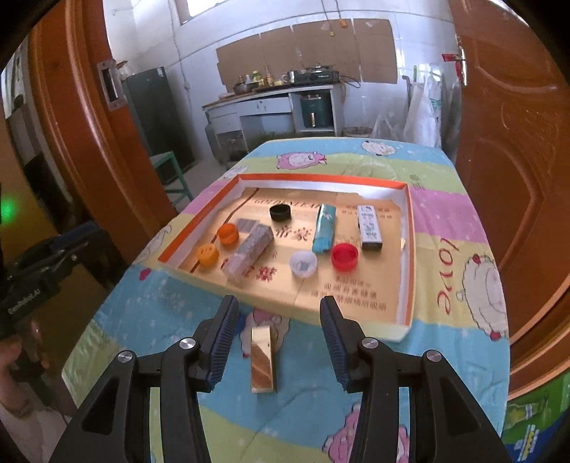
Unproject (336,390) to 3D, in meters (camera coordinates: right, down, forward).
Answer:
(0.045, 0.120, 0.147)

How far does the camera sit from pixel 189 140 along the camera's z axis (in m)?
2.60

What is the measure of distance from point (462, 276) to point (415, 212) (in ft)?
0.41

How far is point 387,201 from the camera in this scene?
30.3 centimetres

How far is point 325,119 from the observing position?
1528 mm

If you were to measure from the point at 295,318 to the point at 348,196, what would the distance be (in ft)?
0.70

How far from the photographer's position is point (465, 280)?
0.604 ft

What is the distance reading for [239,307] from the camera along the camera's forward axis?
0.740 ft

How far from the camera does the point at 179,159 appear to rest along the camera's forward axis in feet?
8.29

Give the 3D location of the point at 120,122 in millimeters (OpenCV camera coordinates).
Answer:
(-267, -202, 251)

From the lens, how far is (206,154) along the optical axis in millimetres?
2694

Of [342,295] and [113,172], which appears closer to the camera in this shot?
[342,295]

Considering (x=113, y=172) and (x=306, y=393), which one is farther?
(x=113, y=172)

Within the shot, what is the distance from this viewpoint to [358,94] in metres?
1.53

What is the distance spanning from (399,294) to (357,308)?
4.7 cm

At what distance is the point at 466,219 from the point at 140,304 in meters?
0.50

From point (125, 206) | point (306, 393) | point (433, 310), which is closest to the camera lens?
point (306, 393)

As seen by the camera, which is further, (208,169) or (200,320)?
(208,169)

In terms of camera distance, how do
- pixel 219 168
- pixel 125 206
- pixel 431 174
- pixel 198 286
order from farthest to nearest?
pixel 219 168 → pixel 431 174 → pixel 125 206 → pixel 198 286

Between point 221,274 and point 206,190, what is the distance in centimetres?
25.6

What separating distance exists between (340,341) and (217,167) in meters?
2.61

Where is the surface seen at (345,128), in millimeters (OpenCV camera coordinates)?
(583, -1047, 1732)

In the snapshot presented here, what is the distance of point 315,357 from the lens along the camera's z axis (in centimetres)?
17.2
